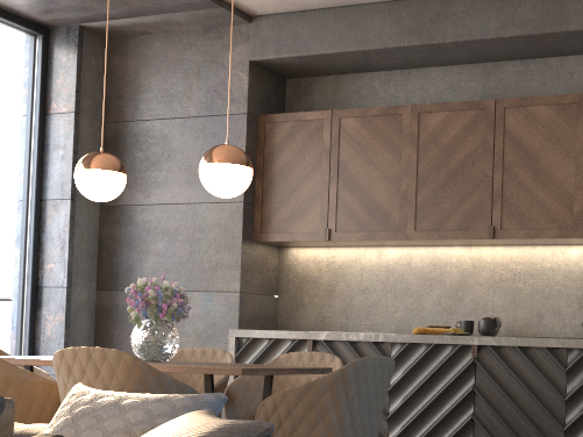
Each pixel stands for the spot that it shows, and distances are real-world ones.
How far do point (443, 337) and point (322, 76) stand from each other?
89.0 inches

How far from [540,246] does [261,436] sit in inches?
175

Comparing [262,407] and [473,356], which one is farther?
[473,356]

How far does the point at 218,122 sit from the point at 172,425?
4.82 meters

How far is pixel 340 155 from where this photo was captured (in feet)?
22.3

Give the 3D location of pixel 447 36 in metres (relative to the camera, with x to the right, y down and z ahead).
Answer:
(0.96, -1.11, 6.37)

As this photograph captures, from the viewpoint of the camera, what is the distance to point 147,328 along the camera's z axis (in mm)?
4680

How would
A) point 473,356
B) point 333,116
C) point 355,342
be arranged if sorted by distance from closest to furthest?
point 473,356 → point 355,342 → point 333,116

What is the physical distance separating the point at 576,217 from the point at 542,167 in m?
0.37

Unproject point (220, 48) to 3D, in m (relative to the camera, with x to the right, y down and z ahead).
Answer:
(-0.47, -1.14, 7.20)

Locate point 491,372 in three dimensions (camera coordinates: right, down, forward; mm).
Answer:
(1162, 895, 5858)

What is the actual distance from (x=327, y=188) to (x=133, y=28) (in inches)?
71.5

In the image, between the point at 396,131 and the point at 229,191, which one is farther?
the point at 396,131

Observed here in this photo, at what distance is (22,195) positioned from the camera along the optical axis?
7285mm

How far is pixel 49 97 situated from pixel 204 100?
3.60 ft

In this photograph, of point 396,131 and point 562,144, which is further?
point 396,131

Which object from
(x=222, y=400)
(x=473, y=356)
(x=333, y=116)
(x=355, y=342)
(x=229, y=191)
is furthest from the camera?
(x=333, y=116)

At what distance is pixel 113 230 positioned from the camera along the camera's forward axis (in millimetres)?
7463

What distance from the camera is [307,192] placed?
271 inches

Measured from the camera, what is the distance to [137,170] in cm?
742

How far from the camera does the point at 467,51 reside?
21.4ft

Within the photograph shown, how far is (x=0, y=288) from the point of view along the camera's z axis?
23.2ft

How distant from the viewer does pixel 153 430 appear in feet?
8.25
